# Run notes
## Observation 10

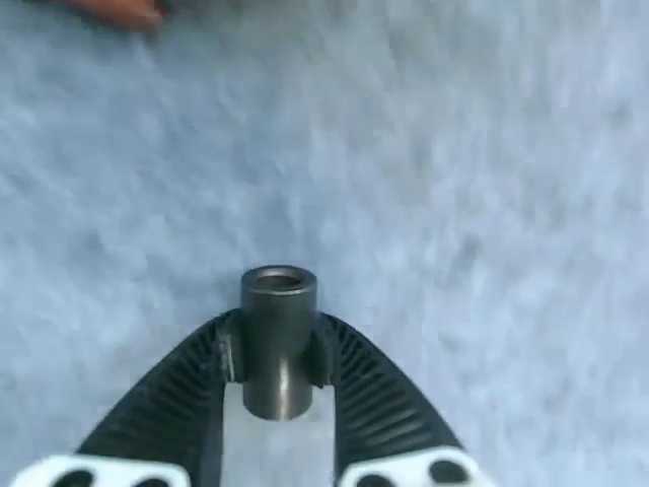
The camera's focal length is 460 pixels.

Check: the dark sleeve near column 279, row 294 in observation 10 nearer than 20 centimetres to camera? yes
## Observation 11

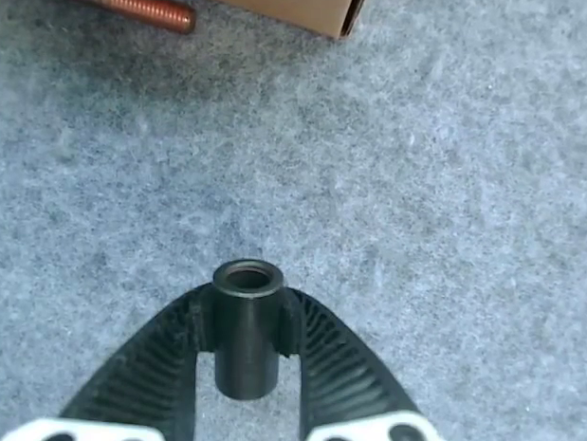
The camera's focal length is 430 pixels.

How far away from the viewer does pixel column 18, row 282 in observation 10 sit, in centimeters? 12.2 centimetres or so.
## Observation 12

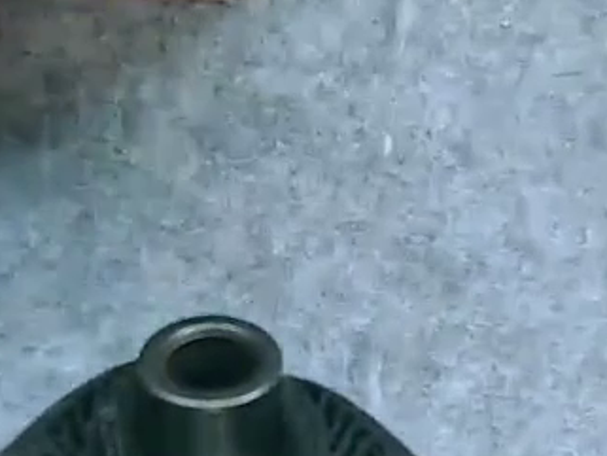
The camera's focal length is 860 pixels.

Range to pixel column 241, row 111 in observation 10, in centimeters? 10.8 centimetres or so.
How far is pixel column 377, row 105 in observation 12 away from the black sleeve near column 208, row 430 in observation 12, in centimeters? Approximately 9.3 centimetres.
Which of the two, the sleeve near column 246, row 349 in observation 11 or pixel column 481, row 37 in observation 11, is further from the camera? The more distant is pixel column 481, row 37 in observation 11.
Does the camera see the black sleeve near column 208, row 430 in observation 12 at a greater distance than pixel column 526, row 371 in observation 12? no
